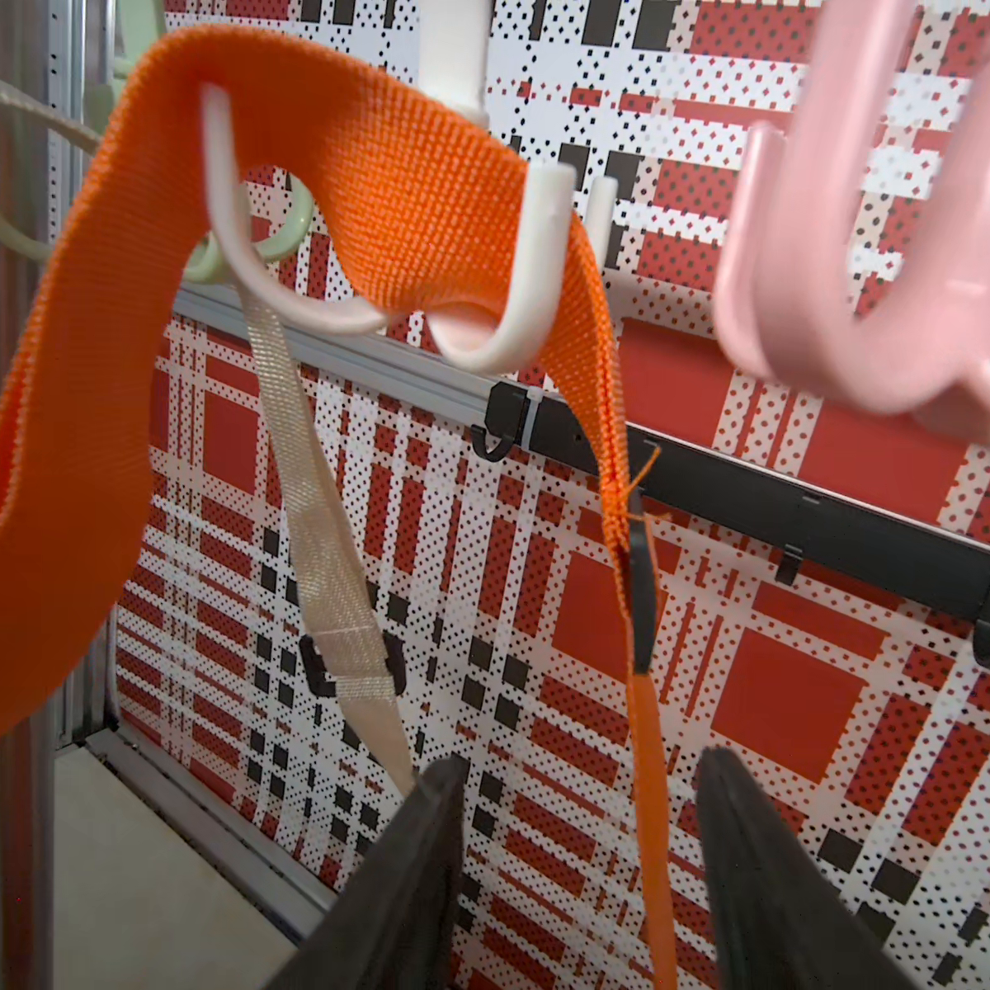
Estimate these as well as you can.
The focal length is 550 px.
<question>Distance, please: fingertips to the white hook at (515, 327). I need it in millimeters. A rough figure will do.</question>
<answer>approx. 77 millimetres</answer>
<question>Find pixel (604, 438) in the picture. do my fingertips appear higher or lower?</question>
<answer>lower</answer>
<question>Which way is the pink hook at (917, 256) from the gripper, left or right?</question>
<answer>right</answer>
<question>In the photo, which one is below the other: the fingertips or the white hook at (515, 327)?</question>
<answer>the fingertips</answer>
